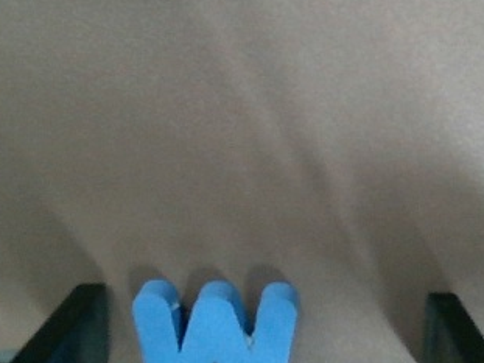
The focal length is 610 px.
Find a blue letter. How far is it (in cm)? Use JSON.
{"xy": [254, 360], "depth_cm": 14.1}
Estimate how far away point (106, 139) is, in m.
0.143
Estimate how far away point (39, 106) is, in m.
0.143
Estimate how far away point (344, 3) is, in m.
0.136
